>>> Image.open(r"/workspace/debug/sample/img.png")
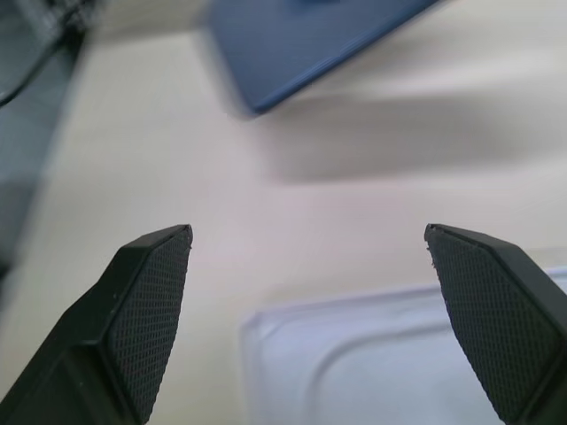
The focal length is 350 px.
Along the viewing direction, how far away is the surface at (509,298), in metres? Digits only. 0.066
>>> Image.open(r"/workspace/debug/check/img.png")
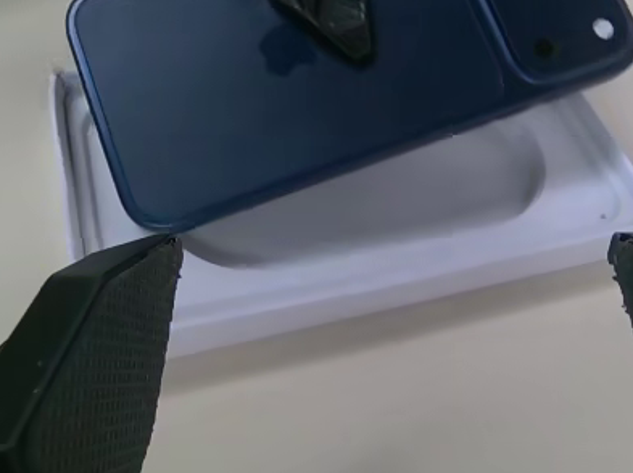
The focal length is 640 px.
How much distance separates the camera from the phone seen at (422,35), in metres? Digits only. 0.172
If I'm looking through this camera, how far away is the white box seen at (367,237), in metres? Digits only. 0.189
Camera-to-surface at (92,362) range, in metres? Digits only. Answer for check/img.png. 0.069
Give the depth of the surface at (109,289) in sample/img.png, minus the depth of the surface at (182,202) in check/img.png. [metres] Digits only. -0.104
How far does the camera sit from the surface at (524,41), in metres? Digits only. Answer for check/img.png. 0.172
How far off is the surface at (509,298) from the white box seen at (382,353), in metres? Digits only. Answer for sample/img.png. 0.104
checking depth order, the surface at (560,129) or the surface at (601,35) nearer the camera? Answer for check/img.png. surface at (601,35)
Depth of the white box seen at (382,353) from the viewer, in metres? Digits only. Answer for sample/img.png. 0.159
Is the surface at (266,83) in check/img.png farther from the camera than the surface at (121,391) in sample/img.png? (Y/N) Y
